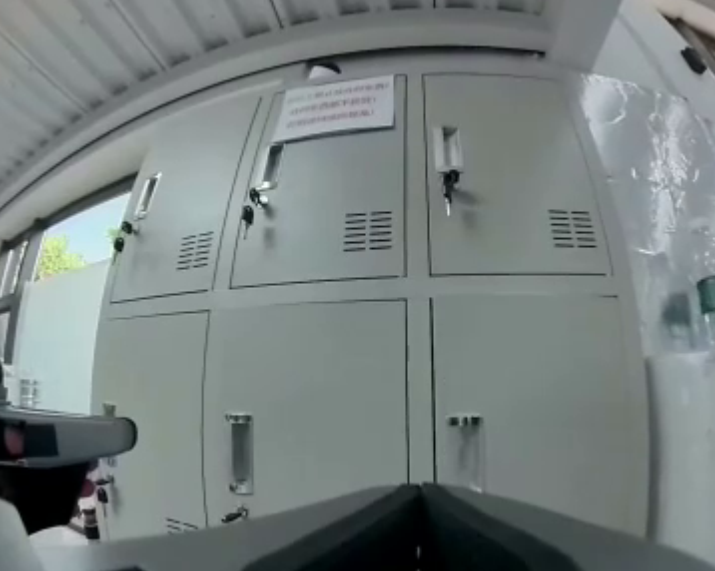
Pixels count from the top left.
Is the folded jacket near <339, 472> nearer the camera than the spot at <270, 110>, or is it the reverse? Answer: I can't answer that: there isn't a folded jacket in the photo.
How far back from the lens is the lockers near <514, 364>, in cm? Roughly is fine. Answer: 32 cm
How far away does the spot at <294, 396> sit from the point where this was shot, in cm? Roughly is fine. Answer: 37 cm
